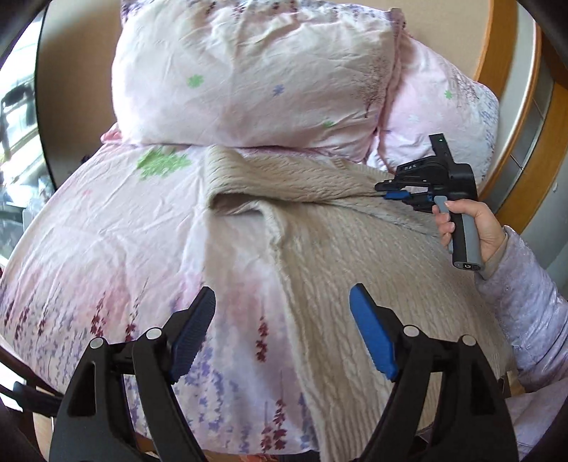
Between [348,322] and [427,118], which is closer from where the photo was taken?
[348,322]

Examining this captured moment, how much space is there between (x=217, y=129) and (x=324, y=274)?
29.7cm

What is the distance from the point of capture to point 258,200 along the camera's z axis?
26.2cm

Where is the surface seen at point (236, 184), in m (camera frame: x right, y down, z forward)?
(-0.054, -0.056, 0.247)

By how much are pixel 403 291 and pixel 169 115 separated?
0.439 meters

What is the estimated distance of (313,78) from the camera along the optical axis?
296 millimetres

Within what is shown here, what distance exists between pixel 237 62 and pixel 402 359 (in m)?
0.381

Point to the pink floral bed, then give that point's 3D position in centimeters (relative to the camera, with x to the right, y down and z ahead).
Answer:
(107,249), at (-19.4, 1.8, 18.4)

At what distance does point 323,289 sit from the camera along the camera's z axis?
8.12 inches

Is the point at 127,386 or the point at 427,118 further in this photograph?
the point at 427,118

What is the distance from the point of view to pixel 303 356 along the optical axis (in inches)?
6.14

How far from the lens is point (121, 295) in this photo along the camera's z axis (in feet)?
0.515

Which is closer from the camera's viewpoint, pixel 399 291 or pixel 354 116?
pixel 399 291

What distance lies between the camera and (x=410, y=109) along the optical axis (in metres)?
0.366

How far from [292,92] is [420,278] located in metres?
0.342

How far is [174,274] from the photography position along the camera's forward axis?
0.616 ft

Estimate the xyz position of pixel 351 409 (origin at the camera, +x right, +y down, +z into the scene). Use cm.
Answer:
(5.5, 14.2, 12.7)

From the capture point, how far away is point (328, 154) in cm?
42.9
